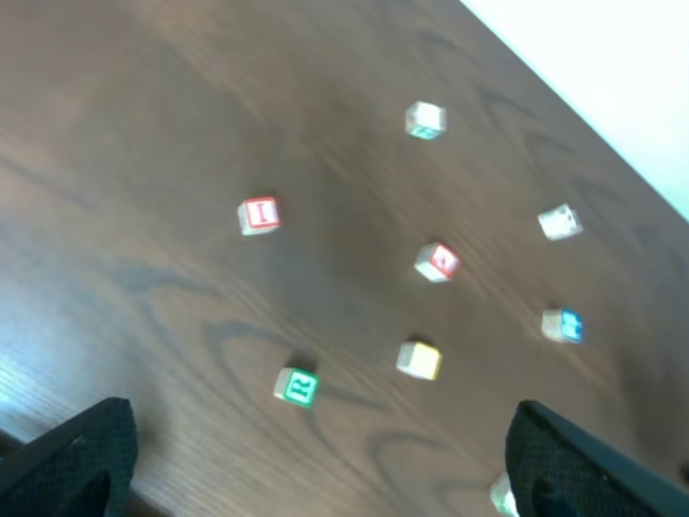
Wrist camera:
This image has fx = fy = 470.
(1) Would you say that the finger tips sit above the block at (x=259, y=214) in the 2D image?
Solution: No
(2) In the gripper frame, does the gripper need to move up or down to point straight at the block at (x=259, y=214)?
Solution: Down
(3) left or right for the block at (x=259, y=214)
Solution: Left
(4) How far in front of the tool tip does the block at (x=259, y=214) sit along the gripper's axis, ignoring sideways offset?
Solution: 357 millimetres
